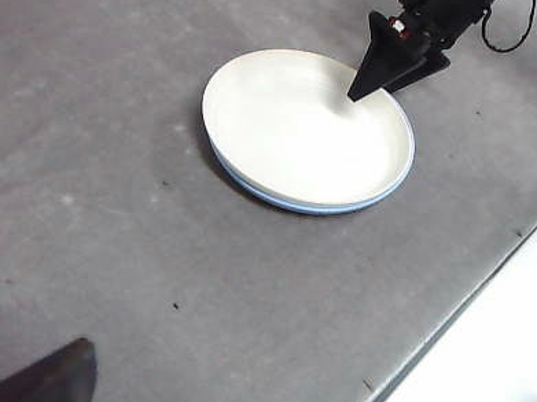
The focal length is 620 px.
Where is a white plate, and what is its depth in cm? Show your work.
Pixel: (311, 150)
Endpoints: (204, 92), (406, 172)
Size in pixels = sqrt((406 - 204)^2 + (172 - 92)^2) = 217 px
True size ≈ 20.4 cm
Distance = focal length * true size / size in pixels = 620 * 20.4 / 217 = 58.3 cm
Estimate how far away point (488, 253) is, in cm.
56.9
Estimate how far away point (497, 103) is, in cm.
70.3
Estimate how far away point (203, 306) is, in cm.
48.4
